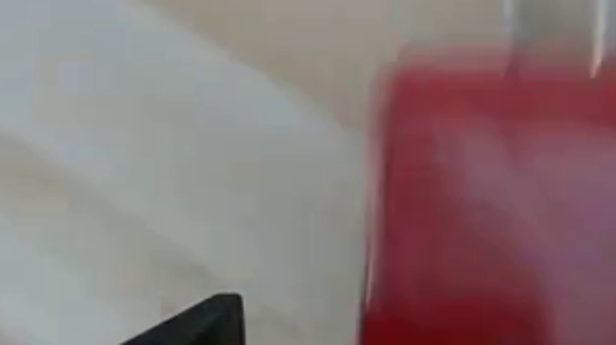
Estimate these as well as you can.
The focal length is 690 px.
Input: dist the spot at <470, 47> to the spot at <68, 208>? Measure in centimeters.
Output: 9.8 cm
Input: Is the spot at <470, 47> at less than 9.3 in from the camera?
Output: yes
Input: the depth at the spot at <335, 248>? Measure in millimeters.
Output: 134 mm
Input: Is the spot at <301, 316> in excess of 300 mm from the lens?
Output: no
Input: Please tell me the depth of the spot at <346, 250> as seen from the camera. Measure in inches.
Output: 5.2 in
